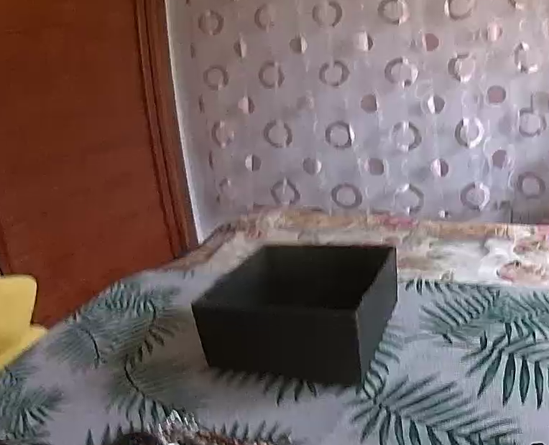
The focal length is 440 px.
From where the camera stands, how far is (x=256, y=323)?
29.6 centimetres

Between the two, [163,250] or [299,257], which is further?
[163,250]

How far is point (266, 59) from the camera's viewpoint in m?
2.213

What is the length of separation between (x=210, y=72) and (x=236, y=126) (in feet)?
1.141

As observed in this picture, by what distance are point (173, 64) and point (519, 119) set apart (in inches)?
72.16

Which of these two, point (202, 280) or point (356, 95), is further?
point (356, 95)

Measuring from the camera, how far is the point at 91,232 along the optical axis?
3.890 ft

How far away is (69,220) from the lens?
1111 mm

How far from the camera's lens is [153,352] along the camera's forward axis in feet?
1.225

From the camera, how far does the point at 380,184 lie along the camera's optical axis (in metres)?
2.195

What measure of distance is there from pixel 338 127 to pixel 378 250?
1902 millimetres

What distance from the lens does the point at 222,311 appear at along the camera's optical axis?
12.03 inches

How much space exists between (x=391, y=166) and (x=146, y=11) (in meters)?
1.366

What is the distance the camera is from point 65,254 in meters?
1.088

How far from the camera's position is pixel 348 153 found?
7.251 feet

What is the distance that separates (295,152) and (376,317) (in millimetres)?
2042

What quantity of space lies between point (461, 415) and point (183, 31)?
2.501 m

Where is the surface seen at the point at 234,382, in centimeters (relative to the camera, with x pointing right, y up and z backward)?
(-3.1, -11.6, -30.9)

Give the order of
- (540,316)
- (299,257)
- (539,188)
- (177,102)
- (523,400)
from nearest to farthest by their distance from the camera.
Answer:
(523,400) < (540,316) < (299,257) < (539,188) < (177,102)

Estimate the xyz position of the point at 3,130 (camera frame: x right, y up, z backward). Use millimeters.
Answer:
(-641, 253, -899)

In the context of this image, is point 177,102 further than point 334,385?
Yes

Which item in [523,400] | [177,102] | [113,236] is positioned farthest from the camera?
[177,102]

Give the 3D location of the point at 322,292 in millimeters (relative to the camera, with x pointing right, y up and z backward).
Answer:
(43, -64, -399)
